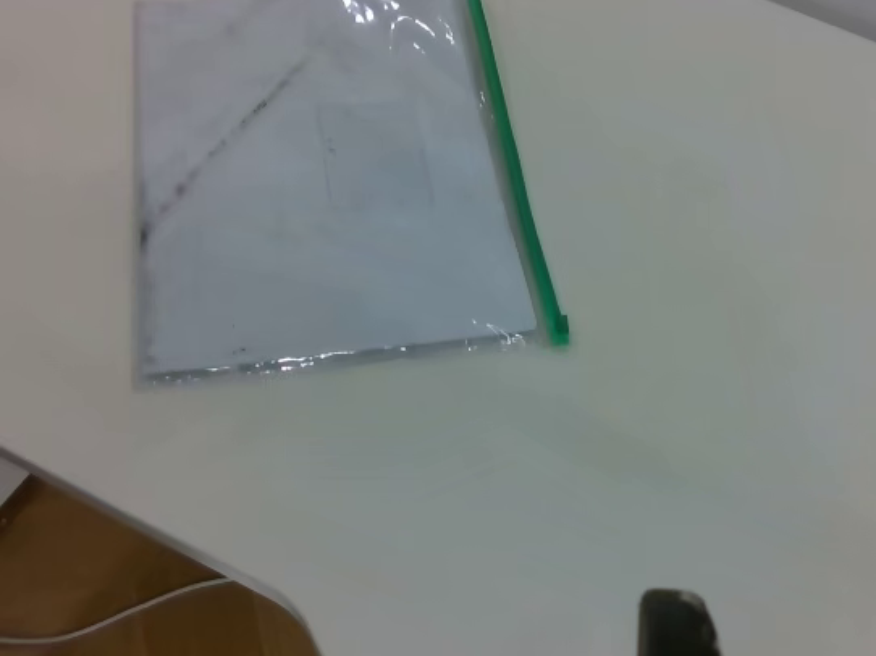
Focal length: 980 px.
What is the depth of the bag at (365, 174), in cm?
59.9
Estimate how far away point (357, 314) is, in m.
0.56
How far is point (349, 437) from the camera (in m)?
0.52
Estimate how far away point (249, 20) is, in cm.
68.1
